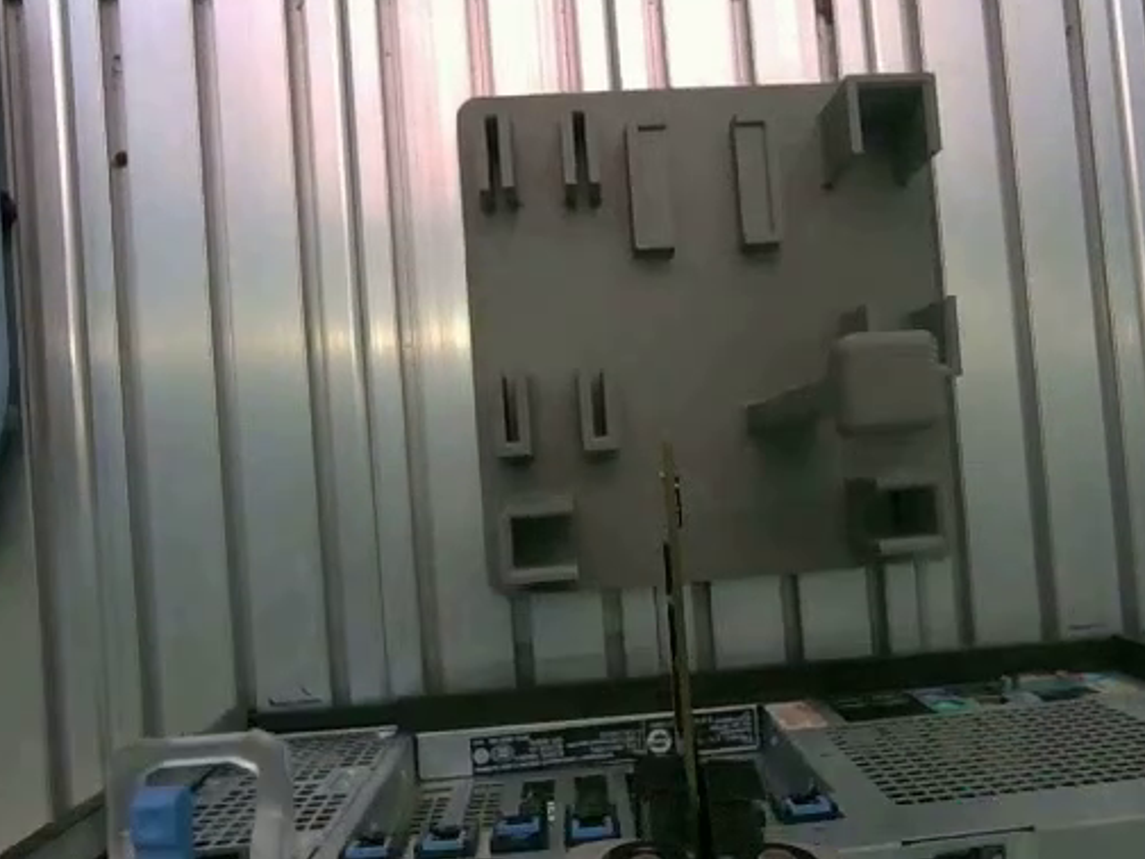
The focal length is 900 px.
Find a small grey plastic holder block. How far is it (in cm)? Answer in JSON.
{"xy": [712, 264], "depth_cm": 39.6}
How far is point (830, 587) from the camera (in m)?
0.40
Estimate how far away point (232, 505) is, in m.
0.38
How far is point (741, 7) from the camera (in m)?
0.41
